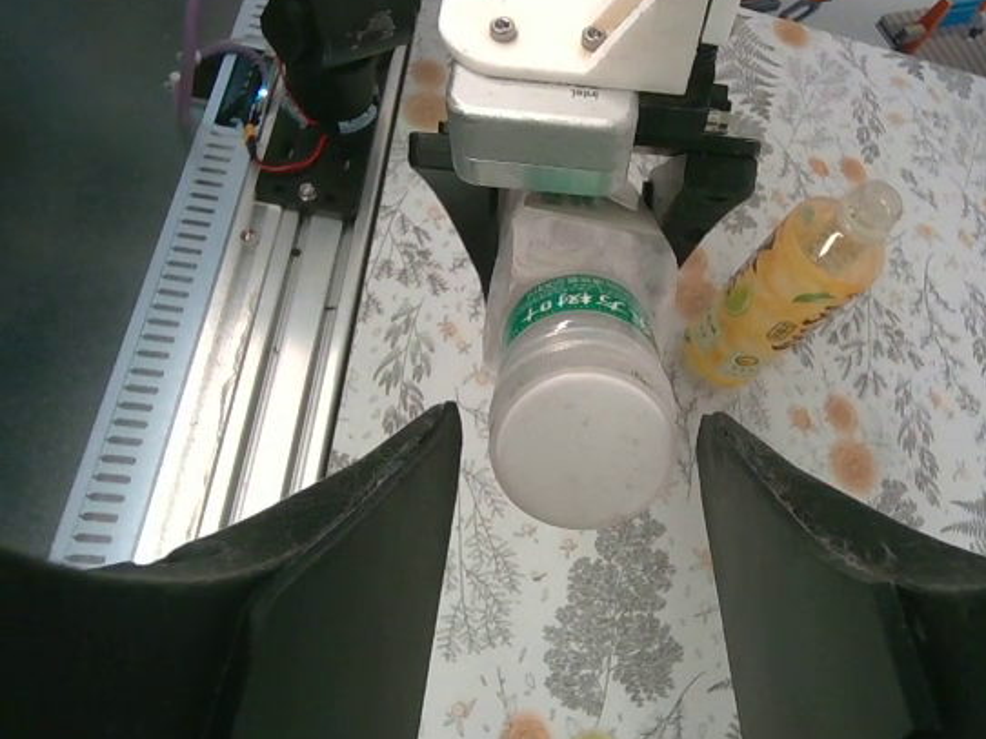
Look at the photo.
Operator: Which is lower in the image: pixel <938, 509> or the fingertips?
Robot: Pixel <938, 509>
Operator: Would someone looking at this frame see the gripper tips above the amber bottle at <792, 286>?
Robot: No
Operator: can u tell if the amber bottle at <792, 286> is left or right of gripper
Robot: Right
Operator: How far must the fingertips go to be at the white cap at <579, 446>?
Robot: 0.5 cm
